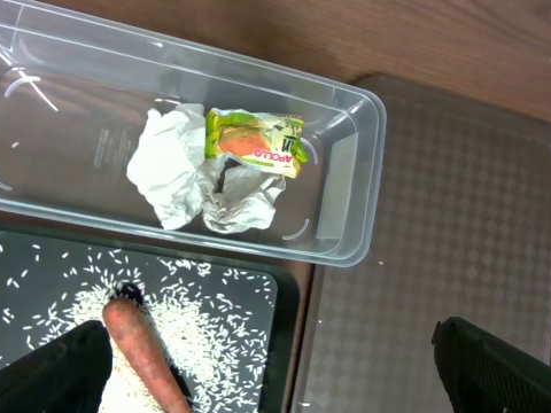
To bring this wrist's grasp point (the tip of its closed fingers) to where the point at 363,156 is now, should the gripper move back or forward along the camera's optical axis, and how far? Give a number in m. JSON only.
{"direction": "forward", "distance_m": 0.197}

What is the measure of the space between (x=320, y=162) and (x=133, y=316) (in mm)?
216

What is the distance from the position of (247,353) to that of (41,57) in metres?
0.306

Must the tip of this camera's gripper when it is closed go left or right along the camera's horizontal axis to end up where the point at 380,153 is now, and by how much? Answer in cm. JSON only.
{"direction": "right", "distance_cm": 7.9}

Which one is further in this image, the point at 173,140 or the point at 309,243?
the point at 309,243

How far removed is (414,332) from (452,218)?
4.90 inches

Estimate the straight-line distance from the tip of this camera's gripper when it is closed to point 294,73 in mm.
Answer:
217

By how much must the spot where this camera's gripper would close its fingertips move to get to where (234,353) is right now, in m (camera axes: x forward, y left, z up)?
(0.237, 0.034, -0.098)

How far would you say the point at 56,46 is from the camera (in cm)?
27.6

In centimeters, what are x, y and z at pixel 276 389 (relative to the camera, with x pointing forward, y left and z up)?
(33.6, 0.0, -16.6)

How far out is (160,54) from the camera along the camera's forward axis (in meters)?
0.265

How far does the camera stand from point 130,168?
309mm

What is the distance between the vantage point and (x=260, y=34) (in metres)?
0.370

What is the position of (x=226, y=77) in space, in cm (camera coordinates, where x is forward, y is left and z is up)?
(28.3, 3.7, 9.8)

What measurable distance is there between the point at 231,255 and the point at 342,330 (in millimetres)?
129

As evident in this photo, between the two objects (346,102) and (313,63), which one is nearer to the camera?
(346,102)

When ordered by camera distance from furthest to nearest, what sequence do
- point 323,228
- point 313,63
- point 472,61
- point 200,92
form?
point 472,61, point 313,63, point 323,228, point 200,92

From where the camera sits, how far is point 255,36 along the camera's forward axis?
368 mm

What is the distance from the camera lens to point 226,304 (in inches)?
13.18

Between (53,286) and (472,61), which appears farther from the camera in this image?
(472,61)

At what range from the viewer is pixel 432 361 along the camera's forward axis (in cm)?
37.5

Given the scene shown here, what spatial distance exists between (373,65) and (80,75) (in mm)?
284

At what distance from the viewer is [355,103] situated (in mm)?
290

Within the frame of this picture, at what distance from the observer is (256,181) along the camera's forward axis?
0.323 m

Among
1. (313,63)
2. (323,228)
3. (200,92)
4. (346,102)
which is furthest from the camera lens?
(313,63)

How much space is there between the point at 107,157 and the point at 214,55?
0.140 m

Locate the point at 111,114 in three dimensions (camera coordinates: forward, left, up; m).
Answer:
(0.330, 0.146, 0.083)
